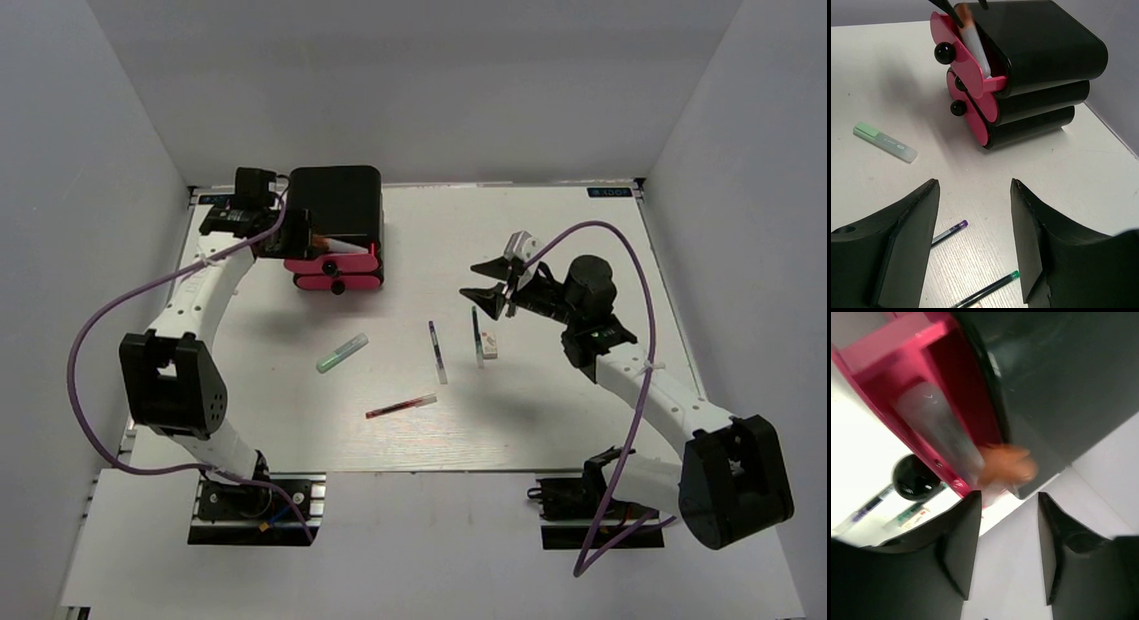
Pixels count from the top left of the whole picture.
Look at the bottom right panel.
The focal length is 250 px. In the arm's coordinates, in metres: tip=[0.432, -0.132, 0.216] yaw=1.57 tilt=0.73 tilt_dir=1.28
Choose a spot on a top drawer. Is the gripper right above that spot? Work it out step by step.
Top drawer: pixel (914, 382)
Where the gripper would land: (868, 338)
Gap right in the picture ≈ -0.011 m (as if seen from straight overhead; perspective puts the point's pixel right of the landing spot)
Gap up in the picture ≈ 0.059 m (as if seen from straight overhead; perspective puts the point's pixel below the landing spot)
Picture right, in the arm's axes = (cos(yaw), sin(yaw)) = (cos(1.57), sin(1.57)) = (0.001, 1.000)
Picture up, in the arm's axes = (-sin(yaw), cos(yaw)) = (-1.000, 0.001)
Move = gap right * picture right + gap up * picture up = -0.011 * (0.001, 1.000) + 0.059 * (-1.000, 0.001) = (-0.059, -0.011) m
New position = tip + move = (0.432, -0.132) + (-0.059, -0.011) = (0.373, -0.143) m
Distance to move = sqrt((-0.059)^2 + (-0.011)^2) = 0.060 m
Lined up (within 0.02 m)? 0.060 >= 0.02, so no
